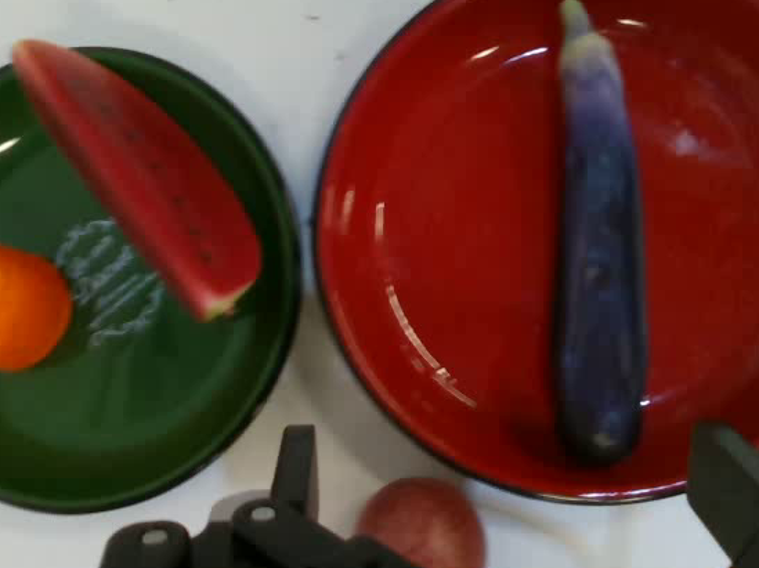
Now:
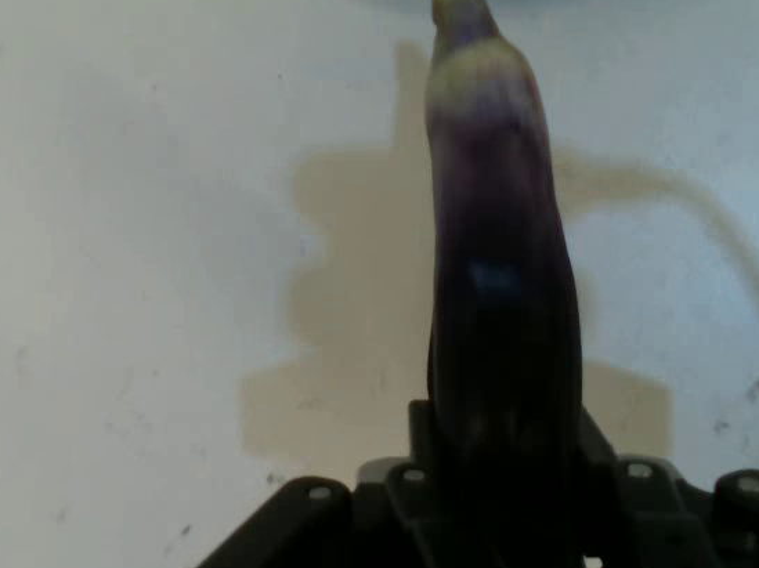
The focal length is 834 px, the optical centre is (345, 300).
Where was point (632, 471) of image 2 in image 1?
on the gripper
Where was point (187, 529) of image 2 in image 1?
out of view
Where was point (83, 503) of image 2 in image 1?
out of view
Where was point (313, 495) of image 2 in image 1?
on the gripper
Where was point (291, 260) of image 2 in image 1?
out of view
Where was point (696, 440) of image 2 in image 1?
out of view
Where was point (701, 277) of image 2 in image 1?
out of view
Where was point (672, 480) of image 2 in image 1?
on the gripper
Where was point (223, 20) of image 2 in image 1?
out of view
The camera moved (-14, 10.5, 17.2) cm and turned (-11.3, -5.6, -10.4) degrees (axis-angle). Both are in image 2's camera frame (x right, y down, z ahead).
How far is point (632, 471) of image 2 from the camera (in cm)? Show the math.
Same point in image 1: it moves with the camera, so can't triangulate
Estimated depth ≈ 13.6 cm
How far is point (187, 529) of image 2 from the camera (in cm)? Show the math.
Same point in image 1: out of view, so can't triangulate
Estimated depth ≈ 31.9 cm
